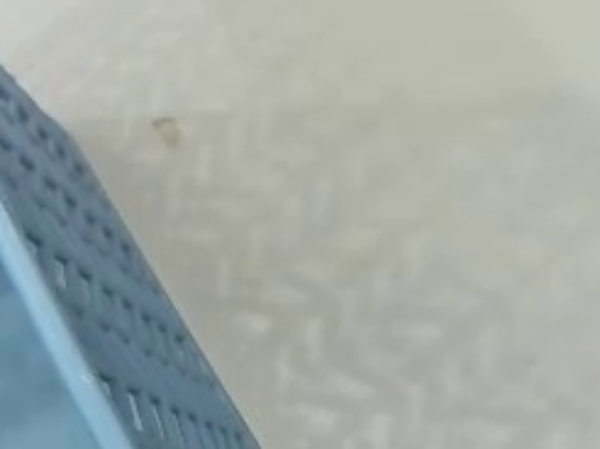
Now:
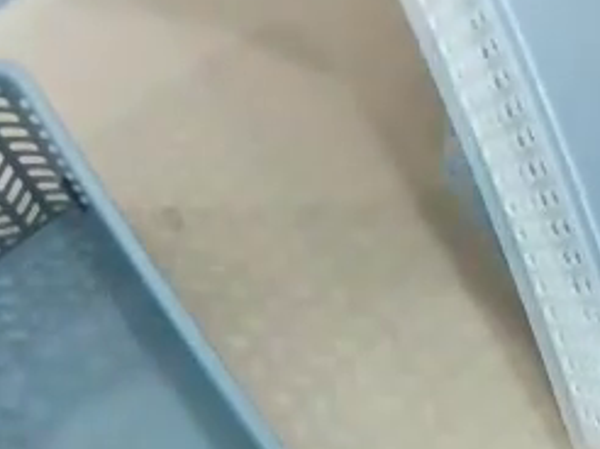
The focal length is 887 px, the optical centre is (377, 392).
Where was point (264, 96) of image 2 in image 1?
out of view
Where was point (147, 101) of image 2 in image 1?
out of view
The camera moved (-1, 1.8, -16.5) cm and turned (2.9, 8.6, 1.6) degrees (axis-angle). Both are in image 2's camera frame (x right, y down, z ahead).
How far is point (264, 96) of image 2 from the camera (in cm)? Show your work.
In image 1: out of view, so can't triangulate
Estimated depth ≈ 44.9 cm
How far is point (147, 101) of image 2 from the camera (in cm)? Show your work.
In image 1: out of view, so can't triangulate
Estimated depth ≈ 45.0 cm
